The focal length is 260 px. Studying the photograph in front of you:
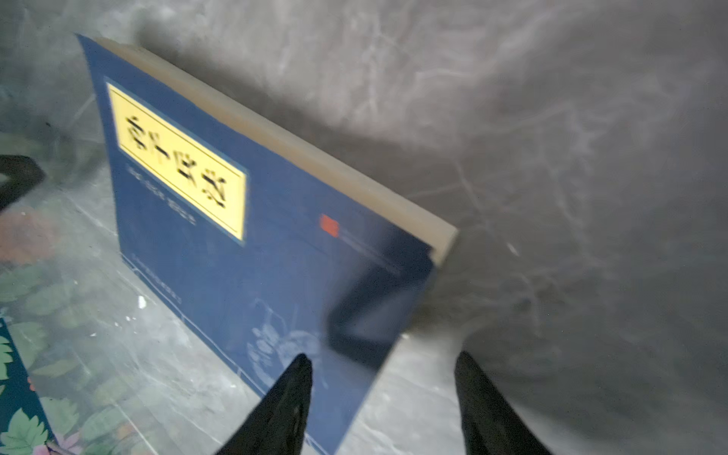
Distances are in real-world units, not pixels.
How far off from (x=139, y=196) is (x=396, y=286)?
0.517 ft

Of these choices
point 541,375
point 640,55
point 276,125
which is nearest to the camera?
point 640,55

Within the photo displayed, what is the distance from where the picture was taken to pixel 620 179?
6.7 cm

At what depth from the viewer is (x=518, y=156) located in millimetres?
75

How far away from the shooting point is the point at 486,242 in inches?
3.30

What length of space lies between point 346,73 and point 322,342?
10.0cm

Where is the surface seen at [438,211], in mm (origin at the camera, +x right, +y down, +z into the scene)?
(20, -3, 88)

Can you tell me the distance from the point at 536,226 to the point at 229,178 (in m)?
0.113

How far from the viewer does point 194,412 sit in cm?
19.7

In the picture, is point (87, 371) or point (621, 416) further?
point (87, 371)

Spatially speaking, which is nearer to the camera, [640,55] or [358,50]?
[640,55]

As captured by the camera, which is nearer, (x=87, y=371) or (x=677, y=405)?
(x=677, y=405)

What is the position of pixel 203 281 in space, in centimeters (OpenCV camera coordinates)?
(-9.5, 3.1, 13.7)

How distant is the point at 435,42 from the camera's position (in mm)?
78

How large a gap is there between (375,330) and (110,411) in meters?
0.384

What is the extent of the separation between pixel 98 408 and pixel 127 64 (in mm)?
389

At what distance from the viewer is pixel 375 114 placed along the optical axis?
0.297 feet

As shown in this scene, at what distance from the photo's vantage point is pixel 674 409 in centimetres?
7.2

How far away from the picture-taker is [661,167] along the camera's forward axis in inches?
2.49

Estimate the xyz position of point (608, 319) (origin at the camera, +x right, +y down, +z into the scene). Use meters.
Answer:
(0.066, 0.027, 0.074)

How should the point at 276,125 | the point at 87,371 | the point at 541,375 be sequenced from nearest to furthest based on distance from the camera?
the point at 541,375 < the point at 276,125 < the point at 87,371

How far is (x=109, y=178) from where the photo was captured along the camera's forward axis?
178 mm

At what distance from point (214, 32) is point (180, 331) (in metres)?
0.180
